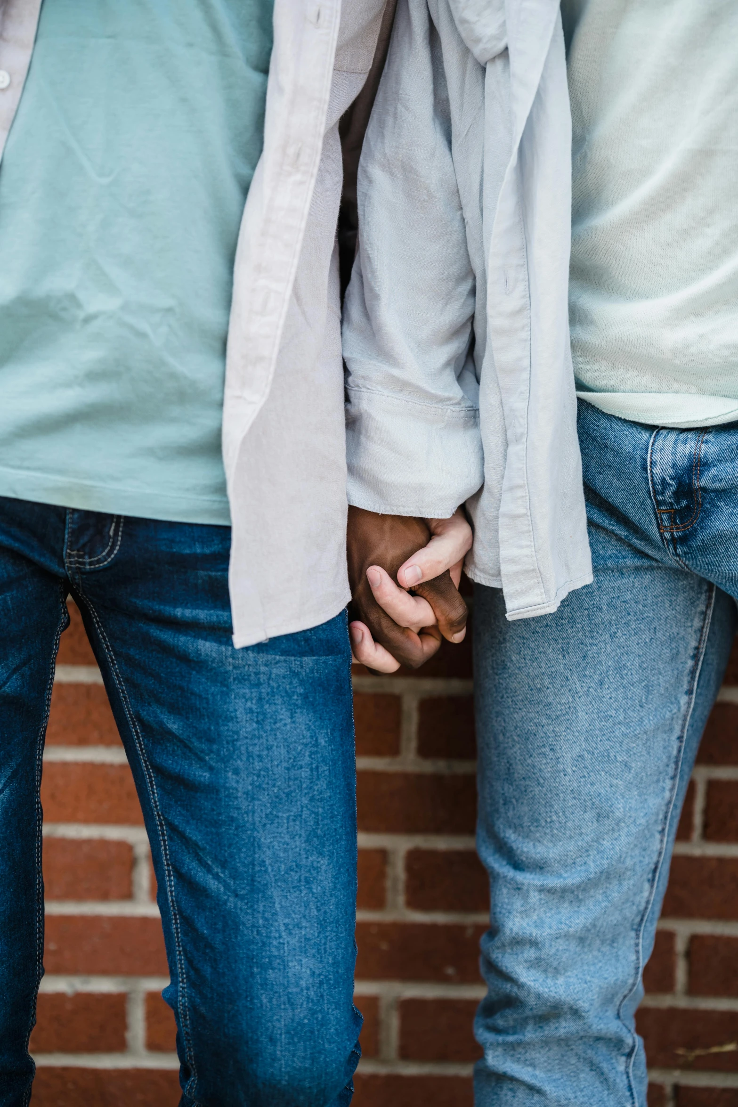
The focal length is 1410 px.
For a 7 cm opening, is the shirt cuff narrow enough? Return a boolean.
false

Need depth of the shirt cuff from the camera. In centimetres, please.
112.3

